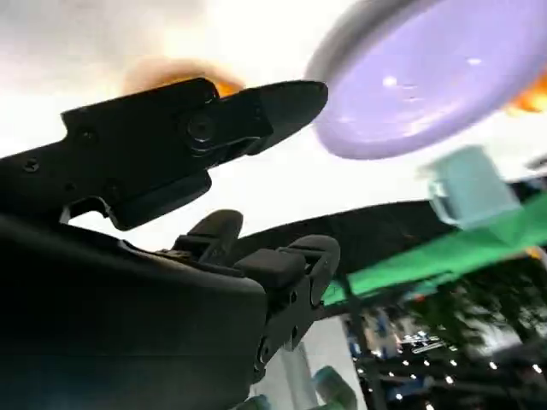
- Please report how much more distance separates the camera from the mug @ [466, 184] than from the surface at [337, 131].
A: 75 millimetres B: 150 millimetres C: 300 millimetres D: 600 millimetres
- B: 150 millimetres
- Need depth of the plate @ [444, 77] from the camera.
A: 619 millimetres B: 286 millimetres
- B: 286 millimetres
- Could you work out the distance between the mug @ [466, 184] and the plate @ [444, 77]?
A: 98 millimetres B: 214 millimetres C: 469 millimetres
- B: 214 millimetres
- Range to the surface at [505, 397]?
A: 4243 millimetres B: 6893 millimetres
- A: 4243 millimetres
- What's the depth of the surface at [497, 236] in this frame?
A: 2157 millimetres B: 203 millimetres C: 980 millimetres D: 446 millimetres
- C: 980 millimetres
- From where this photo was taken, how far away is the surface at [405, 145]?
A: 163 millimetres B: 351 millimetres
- B: 351 millimetres
